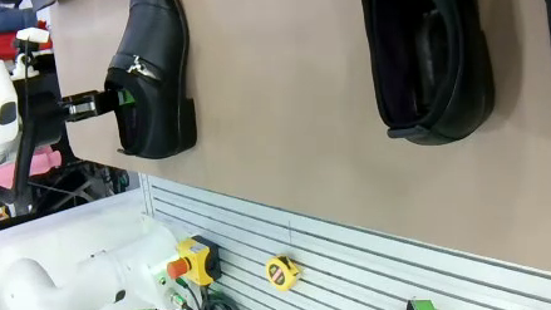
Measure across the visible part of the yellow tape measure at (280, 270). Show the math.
Real span: about 6.1 cm
Opposite edges: (269, 259), (294, 284)
Span in pixels = sqrt((294 - 269)^2 + (284 - 259)^2) = 35 px
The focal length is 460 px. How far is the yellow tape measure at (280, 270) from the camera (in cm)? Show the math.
Distance = focal length * real span / span in pixels = 460 * 6.1 / 35 = 80.2 cm
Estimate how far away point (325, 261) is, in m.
0.71
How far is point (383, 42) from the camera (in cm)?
29.6
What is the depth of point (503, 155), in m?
0.33
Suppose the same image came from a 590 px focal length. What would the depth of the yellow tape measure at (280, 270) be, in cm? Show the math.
Distance = focal length * real span / span in pixels = 590 * 6.1 / 35 = 102.8 cm
